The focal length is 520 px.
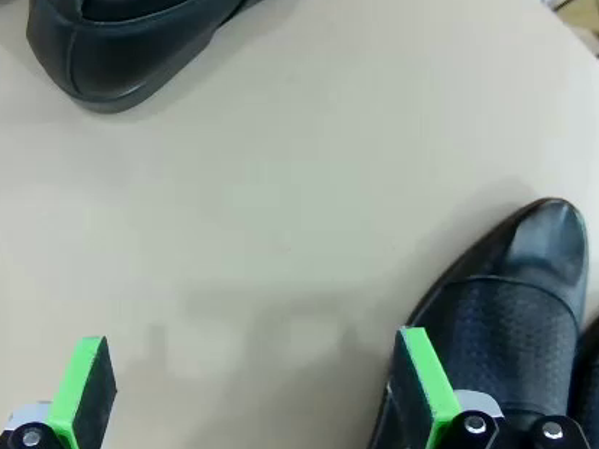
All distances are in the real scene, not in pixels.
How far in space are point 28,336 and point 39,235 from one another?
51mm

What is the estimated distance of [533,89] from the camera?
12.66 inches

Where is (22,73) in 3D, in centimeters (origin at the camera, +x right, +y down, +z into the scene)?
(-14.5, -7.9, 24.2)

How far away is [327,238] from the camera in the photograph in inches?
10.85

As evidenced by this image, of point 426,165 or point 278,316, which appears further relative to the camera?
point 426,165

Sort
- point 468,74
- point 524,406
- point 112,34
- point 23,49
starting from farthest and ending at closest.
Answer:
point 468,74
point 23,49
point 524,406
point 112,34

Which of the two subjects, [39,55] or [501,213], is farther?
[501,213]

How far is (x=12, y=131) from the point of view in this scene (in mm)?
238

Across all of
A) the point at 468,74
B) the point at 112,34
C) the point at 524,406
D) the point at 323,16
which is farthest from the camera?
the point at 468,74

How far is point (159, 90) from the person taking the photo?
10.25 inches

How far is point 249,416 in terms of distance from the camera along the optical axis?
256mm

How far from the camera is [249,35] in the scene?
276 millimetres

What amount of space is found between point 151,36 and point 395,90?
0.498 ft

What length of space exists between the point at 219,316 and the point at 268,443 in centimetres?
7.2

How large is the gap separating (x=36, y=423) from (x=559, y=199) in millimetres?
297

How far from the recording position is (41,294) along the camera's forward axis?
0.771 feet

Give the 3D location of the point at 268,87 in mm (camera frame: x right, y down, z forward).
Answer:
(-16, -73, 276)

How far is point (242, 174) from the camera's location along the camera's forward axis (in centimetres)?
26.7

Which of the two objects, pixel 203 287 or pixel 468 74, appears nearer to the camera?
pixel 203 287

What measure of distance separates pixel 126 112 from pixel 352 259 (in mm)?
141

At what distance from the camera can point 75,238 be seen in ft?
0.80

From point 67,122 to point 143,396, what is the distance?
0.14 m

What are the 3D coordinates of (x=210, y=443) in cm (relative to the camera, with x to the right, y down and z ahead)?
(-4.3, 11.2, 24.9)
